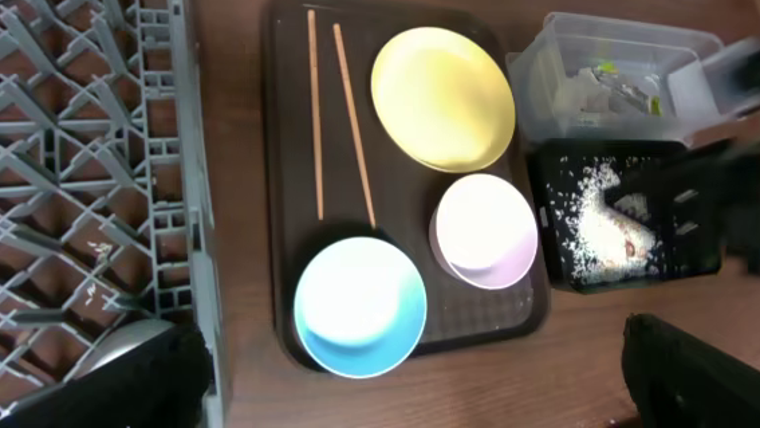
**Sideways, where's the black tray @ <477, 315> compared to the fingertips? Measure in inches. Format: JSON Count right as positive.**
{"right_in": 3.0}

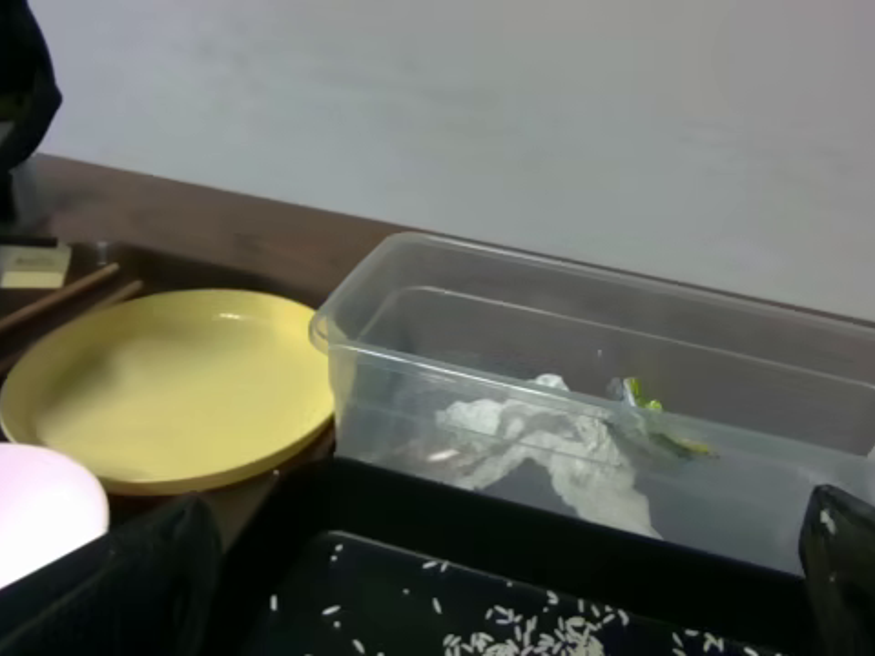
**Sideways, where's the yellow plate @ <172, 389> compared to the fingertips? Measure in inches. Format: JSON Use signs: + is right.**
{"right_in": -7.7}

